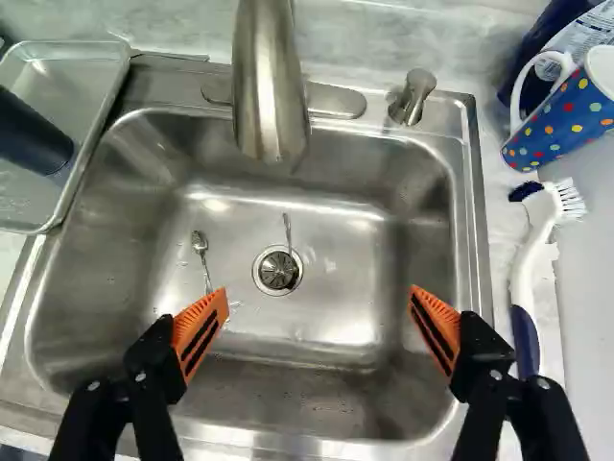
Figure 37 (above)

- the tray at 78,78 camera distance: 36.6 centimetres
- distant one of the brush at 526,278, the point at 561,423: the brush at 526,278
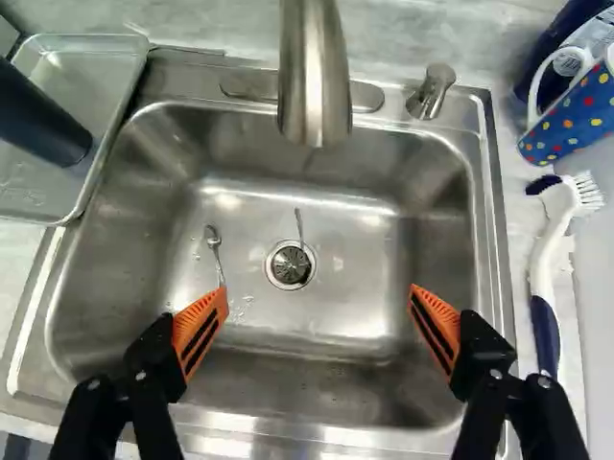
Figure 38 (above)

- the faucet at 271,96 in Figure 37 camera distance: 13.5 centimetres
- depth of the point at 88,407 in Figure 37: 9.0 centimetres
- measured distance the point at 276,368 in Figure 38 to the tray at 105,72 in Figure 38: 56.0 centimetres
